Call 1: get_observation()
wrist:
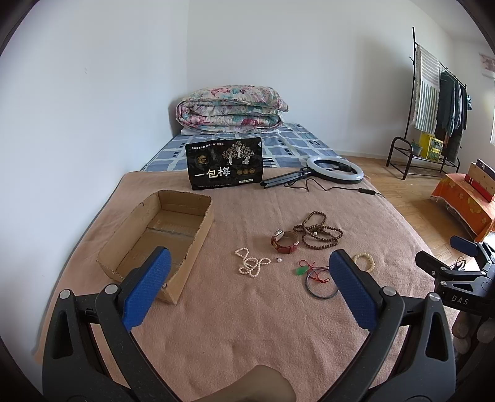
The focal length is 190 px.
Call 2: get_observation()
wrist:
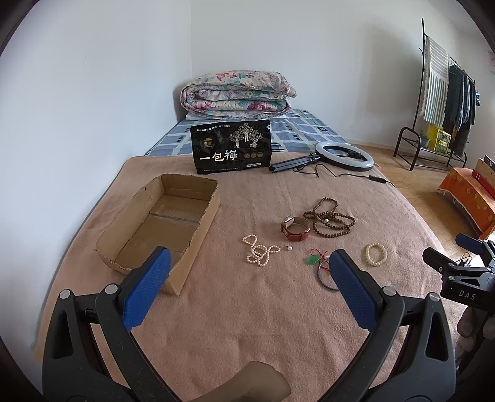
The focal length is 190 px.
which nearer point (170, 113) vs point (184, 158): Point (184, 158)
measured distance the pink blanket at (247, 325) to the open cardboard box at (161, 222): 27.6 cm
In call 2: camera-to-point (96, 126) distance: 41.4 cm
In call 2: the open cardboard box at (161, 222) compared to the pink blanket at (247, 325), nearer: The pink blanket
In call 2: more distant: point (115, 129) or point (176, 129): Point (176, 129)
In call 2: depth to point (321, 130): 106.1 cm
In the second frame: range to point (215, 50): 126.0 cm
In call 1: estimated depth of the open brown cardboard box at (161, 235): 40.5 cm
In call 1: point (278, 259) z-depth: 36.3 cm
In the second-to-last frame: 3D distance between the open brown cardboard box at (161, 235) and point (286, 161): 61.2 cm
